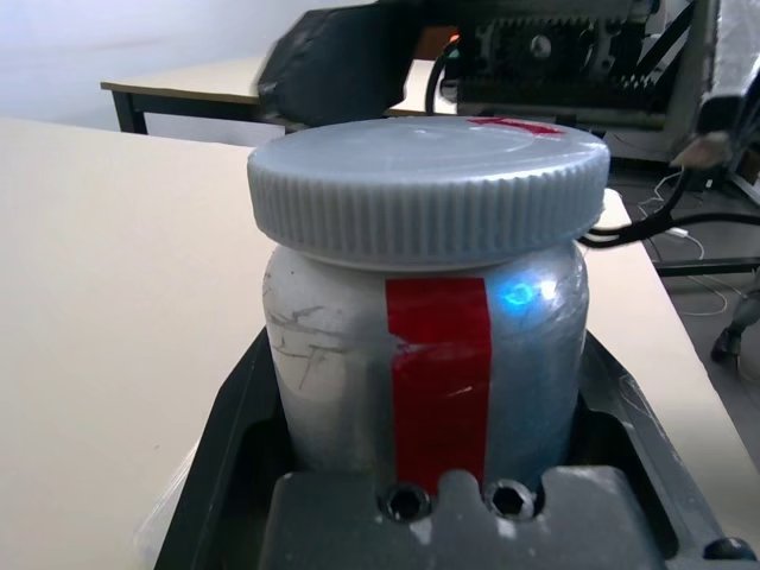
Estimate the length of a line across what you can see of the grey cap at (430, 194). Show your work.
Physical size: about 5.4 cm
Endpoints: (251, 194), (602, 194)
Size in the image = 602 - 251 = 351 px
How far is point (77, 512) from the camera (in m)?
0.200
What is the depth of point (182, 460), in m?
0.225
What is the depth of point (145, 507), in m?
0.203
